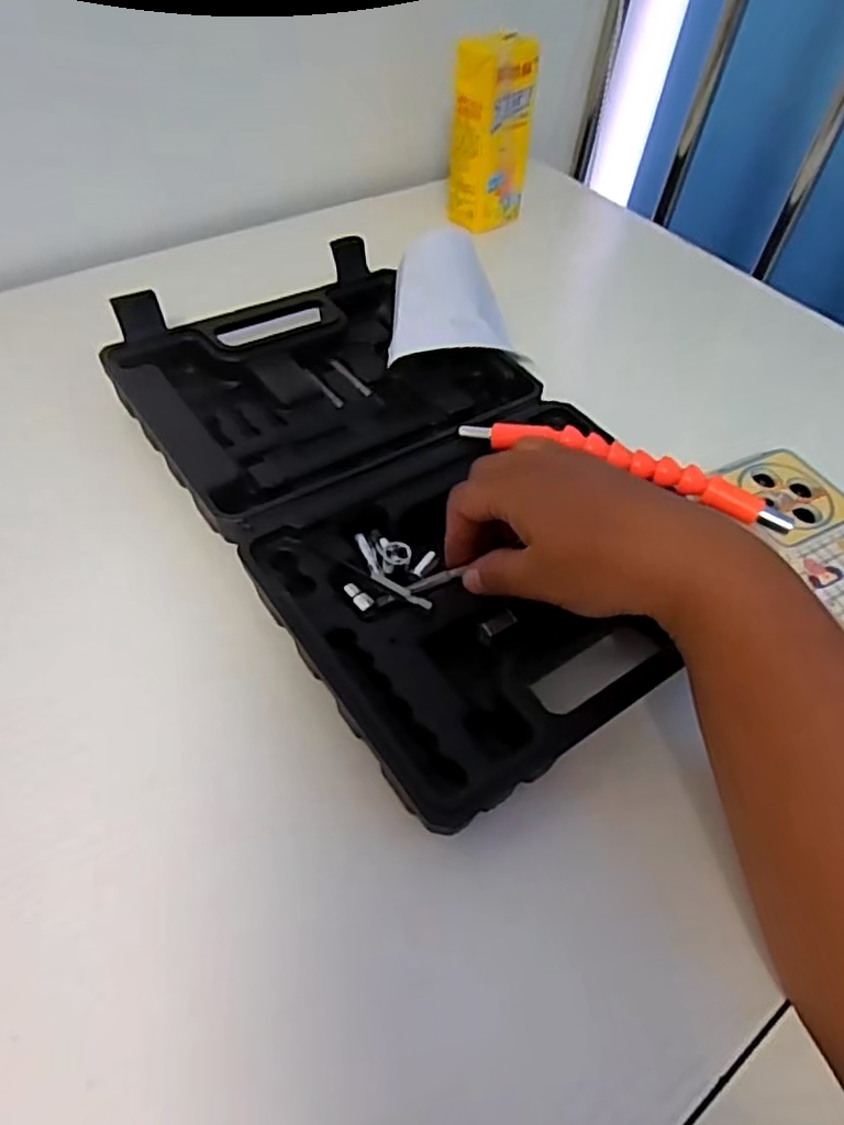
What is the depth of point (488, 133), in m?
0.55
